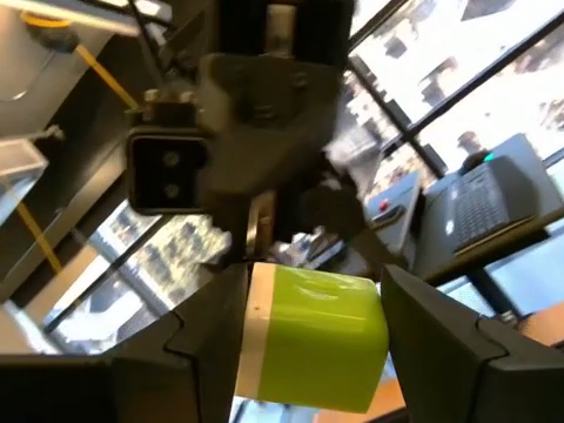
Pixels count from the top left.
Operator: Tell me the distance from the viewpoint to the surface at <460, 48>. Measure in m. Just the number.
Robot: 2.79
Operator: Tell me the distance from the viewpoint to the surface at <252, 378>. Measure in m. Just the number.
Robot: 0.10
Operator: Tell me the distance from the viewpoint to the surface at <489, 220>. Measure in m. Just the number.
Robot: 0.84
